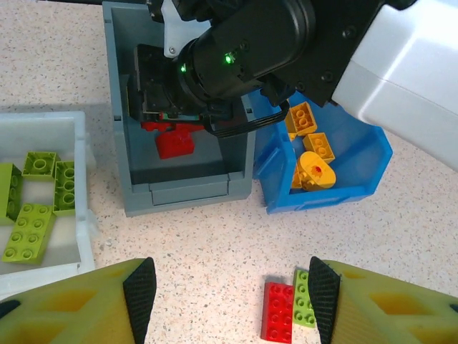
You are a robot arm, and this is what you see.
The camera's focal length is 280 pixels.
**From the viewpoint of someone looking back toward the camera, is the lime green brick at [31, 234] on their right or left?
A. right
B. left**
A

**With a dark bar growing down from the image's top, would the long green brick at [10, 173] stay uncovered longer than the lime green brick at [31, 234]?
A. no
B. yes**
A

**Would an arrow drawn from the gripper pointing toward the lime green brick at [31, 234] aim to the left or right?
A. left
B. right**
A

